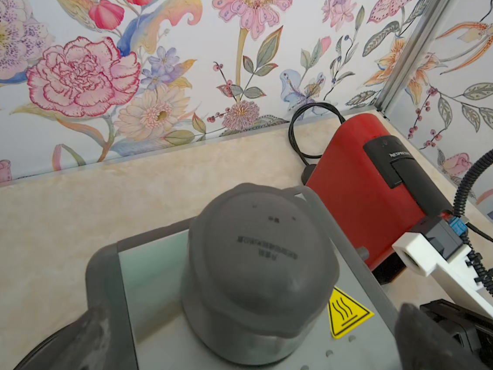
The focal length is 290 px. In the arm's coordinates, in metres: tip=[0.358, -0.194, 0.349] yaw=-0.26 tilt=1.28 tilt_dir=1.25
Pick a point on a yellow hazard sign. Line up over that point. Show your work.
Yellow hazard sign: pixel (347, 312)
Where the gripper would land: (233, 365)
Gap right in the picture: about 0.066 m
Gap up in the picture: about 0.029 m
Picture right, in the arm's axes = (cos(yaw), sin(yaw)) = (cos(-0.26), sin(-0.26)) = (0.966, -0.257)
Picture up, in the arm's axes = (-sin(yaw), cos(yaw)) = (0.257, 0.966)
Move = gap right * picture right + gap up * picture up = 0.066 * (0.966, -0.257) + 0.029 * (0.257, 0.966) = (0.071, 0.011) m
New position = tip + move = (0.358, -0.194) + (0.071, 0.011) = (0.429, -0.183) m
Length of the move = sqrt(0.071^2 + 0.011^2) = 0.072 m
Lined up before moving (within 0.02 m)? 0.072 >= 0.02, so no
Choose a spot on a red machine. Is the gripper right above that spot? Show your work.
Red machine: pixel (378, 194)
Where the gripper would land: (233, 365)
Gap right in the picture: about 0.193 m
Gap up in the picture: about 0.204 m
Picture right, in the arm's axes = (cos(yaw), sin(yaw)) = (cos(-0.26), sin(-0.26)) = (0.966, -0.257)
Picture up, in the arm's axes = (-sin(yaw), cos(yaw)) = (0.257, 0.966)
Move = gap right * picture right + gap up * picture up = 0.193 * (0.966, -0.257) + 0.204 * (0.257, 0.966) = (0.239, 0.147) m
New position = tip + move = (0.358, -0.194) + (0.239, 0.147) = (0.597, -0.047) m
Length of the move = sqrt(0.239^2 + 0.147^2) = 0.281 m
Lined up (within 0.02 m)? 0.281 >= 0.02, so no
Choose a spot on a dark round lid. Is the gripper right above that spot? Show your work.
Dark round lid: pixel (265, 269)
Where the gripper would land: (233, 365)
Gap right in the picture: about 0.007 m
Gap up in the picture: about 0.024 m
Picture right, in the arm's axes = (cos(yaw), sin(yaw)) = (cos(-0.26), sin(-0.26)) = (0.966, -0.257)
Picture up, in the arm's axes = (-sin(yaw), cos(yaw)) = (0.257, 0.966)
Move = gap right * picture right + gap up * picture up = 0.007 * (0.966, -0.257) + 0.024 * (0.257, 0.966) = (0.013, 0.021) m
New position = tip + move = (0.358, -0.194) + (0.013, 0.021) = (0.371, -0.173) m
Length of the move = sqrt(0.013^2 + 0.021^2) = 0.025 m
Lined up (within 0.02 m)? 0.025 >= 0.02, so no
